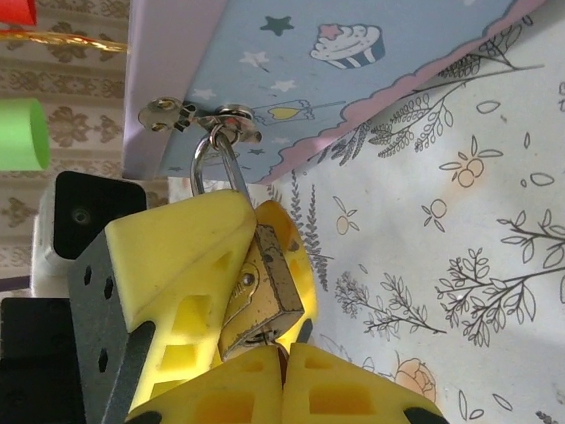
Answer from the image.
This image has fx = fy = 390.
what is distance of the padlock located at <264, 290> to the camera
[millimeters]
Approximately 93 mm.
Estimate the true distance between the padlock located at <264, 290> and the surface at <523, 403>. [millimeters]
Approximately 67 mm.
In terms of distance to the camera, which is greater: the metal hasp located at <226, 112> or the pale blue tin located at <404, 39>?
The metal hasp is the more distant one.
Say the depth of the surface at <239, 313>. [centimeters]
About 9.8 cm.
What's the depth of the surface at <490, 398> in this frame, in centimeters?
The depth is 10.0 cm.
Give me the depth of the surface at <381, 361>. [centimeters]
Around 14.0 cm.
